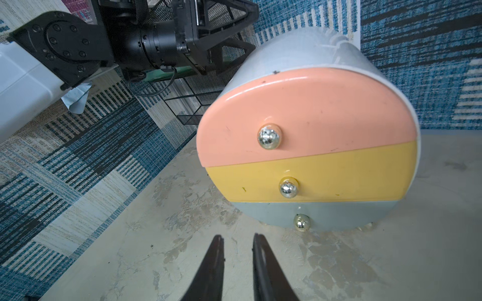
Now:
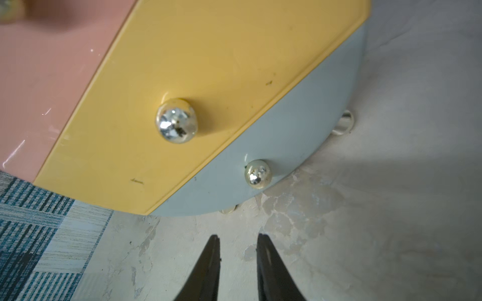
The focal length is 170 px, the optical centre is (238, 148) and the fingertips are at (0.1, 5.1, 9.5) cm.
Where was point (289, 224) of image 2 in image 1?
[332, 281]
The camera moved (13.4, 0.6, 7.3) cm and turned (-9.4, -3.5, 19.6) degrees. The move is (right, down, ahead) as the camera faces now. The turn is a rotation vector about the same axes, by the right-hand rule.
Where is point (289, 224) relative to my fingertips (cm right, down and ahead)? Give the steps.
Same point in image 1: (332, 281)
Lens distortion: small
With the camera's turn undone = (332, 281) rotated by (9.4, 3.5, -19.6) degrees = (370, 208)
Parallax in x = 370 - 289 = 81 px
Pixels from centre = 370 - 238 = 132 px
Depth = (focal length × move right - pixels from centre × move ahead) / parallax = (170 × 13.4 - 132 × 7.3) / 81 = (2278 - 963.6) / 81 = 1314.4 / 81 = 16.2 cm
Right of the camera ≈ 5.0 cm
Down from the camera ≈ 6.8 cm
Offset = (right, down, depth) - fingertips = (5.0, 6.8, 16.2) - (0.1, 5.1, 9.5) = (4.9, 1.7, 6.7) cm
Between the fingers? no
